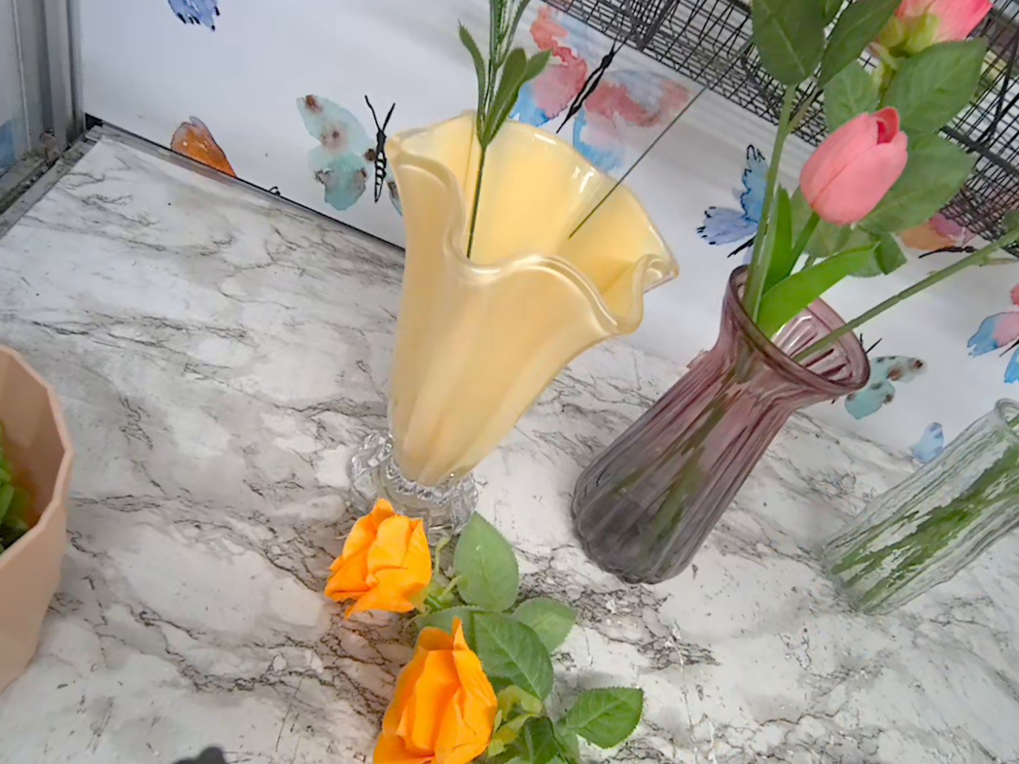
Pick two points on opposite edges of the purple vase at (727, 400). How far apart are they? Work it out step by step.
Actual size ≈ 22.1 cm
Endpoints: (583, 546), (824, 304)
Size in the image = √((824 - 583)² + (546 - 304)²) = 342 px
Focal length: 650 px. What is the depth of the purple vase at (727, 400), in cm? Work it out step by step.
Distance = focal length · actual size / size in the image = 650 · 22.1 / 342 = 42.0 cm
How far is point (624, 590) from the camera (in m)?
0.482
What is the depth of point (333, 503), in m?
0.425
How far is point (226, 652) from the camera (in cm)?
34.4
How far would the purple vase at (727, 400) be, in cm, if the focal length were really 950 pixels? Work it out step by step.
Distance = focal length · actual size / size in the image = 950 · 22.1 / 342 = 61.4 cm
